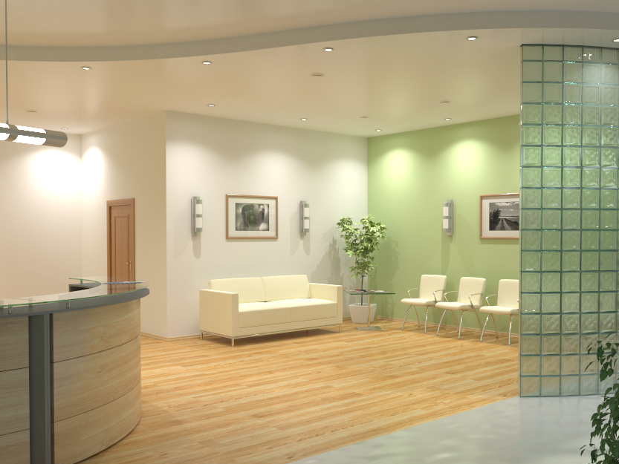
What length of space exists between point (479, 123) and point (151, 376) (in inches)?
248

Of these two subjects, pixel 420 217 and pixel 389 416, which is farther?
pixel 420 217

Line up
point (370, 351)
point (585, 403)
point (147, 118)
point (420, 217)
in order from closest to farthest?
point (585, 403)
point (370, 351)
point (147, 118)
point (420, 217)

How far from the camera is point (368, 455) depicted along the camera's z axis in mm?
4594

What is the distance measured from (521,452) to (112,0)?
480 centimetres

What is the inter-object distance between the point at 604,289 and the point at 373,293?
15.0 feet

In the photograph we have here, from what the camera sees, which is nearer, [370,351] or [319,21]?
[319,21]

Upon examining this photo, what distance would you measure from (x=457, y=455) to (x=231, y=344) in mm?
5228

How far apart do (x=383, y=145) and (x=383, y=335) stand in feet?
12.1

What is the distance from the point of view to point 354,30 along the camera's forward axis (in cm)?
606

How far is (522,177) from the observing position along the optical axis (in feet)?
20.3

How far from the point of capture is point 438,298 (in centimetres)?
1065

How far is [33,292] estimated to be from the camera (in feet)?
37.9

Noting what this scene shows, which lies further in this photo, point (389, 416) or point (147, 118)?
point (147, 118)

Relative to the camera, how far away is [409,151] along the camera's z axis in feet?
37.6

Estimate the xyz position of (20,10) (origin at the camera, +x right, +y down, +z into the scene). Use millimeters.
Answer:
(-2496, -1918, 5843)

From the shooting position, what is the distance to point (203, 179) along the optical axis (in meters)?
10.0

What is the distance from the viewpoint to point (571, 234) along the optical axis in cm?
622

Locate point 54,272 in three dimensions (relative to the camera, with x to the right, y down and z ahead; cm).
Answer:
(-449, 71, 1178)

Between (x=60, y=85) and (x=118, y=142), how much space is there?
282 cm

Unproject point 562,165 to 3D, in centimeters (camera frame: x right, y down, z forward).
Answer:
(241, -64, 620)

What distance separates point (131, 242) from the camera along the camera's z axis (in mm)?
10477

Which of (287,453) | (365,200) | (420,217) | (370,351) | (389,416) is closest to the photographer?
(287,453)
